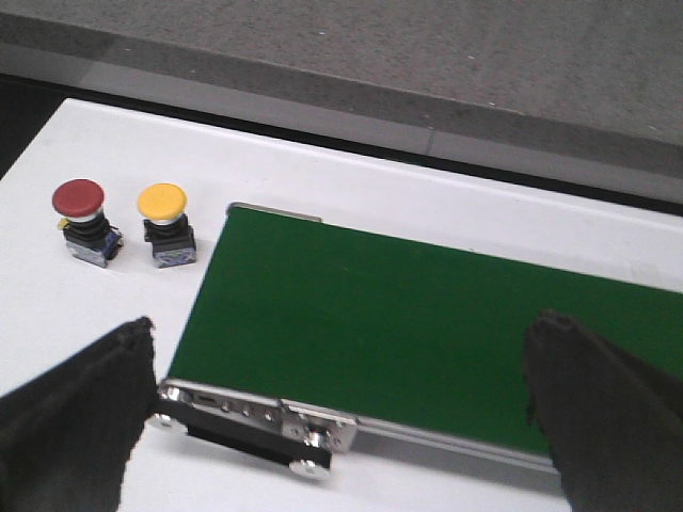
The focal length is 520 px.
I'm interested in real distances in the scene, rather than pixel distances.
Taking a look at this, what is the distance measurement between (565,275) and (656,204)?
0.761ft

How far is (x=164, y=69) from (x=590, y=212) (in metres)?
0.473

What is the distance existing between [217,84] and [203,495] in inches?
15.16

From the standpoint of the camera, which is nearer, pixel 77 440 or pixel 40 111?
pixel 77 440

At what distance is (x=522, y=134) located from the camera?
528mm

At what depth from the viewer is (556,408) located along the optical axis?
0.093m

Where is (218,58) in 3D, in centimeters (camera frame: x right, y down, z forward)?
(-12.3, -17.3, 52.1)

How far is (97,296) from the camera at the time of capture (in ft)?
1.469

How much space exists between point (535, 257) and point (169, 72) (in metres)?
0.418

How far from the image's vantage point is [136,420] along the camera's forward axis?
9.2cm

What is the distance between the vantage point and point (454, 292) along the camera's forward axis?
0.402 m

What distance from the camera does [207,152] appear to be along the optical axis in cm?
56.5

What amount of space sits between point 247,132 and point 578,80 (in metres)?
0.360

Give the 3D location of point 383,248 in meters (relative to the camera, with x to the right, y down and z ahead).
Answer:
(0.033, 0.013, 0.421)

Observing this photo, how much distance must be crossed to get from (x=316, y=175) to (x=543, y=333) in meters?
0.473

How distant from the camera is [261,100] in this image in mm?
560

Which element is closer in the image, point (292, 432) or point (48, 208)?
point (292, 432)

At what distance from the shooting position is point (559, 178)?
57.1 cm

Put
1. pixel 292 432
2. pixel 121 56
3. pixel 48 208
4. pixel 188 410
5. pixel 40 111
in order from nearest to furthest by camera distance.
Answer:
pixel 188 410 < pixel 292 432 < pixel 48 208 < pixel 121 56 < pixel 40 111

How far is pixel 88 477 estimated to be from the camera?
7.8 centimetres

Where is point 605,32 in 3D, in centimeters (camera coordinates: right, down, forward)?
(31.0, -23.6, 62.2)

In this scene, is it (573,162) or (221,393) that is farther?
(573,162)

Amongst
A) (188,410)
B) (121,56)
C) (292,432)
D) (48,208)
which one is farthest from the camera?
(121,56)
